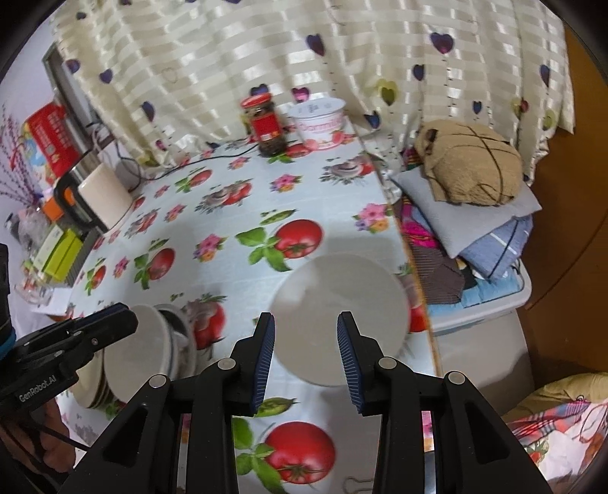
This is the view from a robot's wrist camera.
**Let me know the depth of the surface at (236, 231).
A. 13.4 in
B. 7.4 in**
A

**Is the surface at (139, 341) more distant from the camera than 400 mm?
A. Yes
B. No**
B

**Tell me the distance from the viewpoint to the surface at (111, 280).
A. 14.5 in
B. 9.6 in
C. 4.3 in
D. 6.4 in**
A

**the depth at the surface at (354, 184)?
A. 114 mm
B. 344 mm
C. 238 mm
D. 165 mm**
B

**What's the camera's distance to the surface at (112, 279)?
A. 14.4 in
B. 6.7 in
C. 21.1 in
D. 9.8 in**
A

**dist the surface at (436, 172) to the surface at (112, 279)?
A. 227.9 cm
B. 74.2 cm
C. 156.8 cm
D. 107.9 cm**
B

